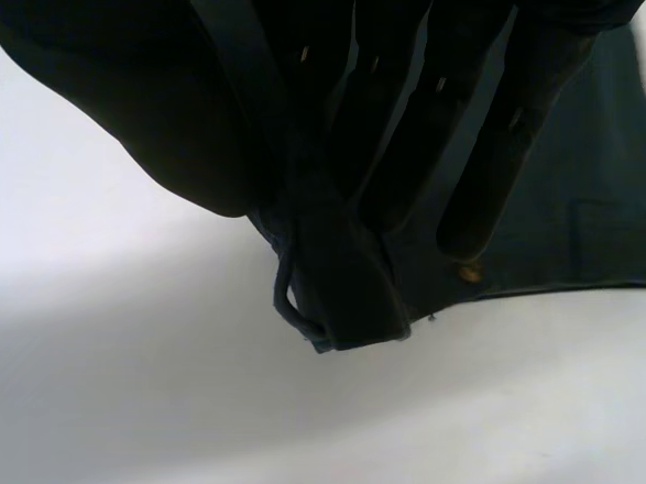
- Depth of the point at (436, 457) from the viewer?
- 0.294 meters
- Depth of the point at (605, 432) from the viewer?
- 0.309 meters
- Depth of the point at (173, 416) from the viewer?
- 0.280 meters
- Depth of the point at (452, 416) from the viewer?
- 0.299 meters
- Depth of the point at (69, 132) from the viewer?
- 0.299 meters
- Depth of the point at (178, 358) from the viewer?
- 0.285 meters
